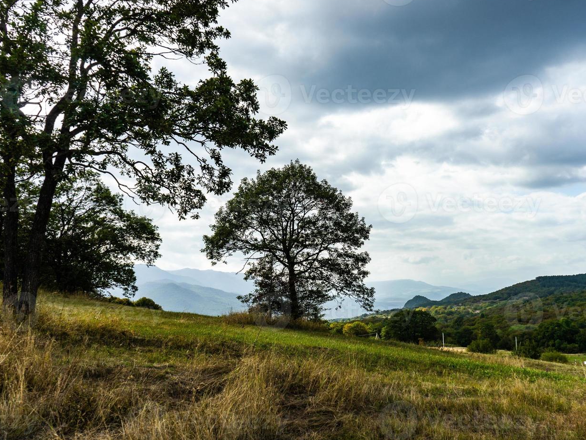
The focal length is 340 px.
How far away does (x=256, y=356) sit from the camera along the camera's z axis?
7283mm

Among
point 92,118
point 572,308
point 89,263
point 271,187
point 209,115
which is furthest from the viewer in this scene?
point 572,308

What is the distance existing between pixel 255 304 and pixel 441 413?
20.7 m

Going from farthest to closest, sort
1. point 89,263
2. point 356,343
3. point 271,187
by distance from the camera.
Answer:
point 89,263, point 271,187, point 356,343

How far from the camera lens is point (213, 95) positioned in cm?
1053

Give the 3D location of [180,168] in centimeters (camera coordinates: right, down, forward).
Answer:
(-365, -167, 1125)

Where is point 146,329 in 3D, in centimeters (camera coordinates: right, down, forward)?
(-502, 375, 1186)

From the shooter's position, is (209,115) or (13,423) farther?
(209,115)

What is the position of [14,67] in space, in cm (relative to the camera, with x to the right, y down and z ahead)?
(-622, -341, 782)

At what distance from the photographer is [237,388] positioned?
17.4ft

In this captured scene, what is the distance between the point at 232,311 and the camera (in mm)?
21939

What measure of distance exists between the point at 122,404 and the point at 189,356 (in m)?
3.59

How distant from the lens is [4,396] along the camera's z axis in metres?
4.61

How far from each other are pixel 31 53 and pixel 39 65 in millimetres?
415

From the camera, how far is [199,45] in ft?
37.6

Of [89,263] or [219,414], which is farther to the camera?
[89,263]

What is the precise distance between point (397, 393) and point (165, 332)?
7935 millimetres

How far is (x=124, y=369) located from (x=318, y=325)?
19.4 metres

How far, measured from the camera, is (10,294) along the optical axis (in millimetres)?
9451

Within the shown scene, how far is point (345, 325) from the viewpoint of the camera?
5117cm

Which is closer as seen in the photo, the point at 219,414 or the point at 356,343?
the point at 219,414

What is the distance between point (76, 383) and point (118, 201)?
3456cm

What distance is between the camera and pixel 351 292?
25.7 m
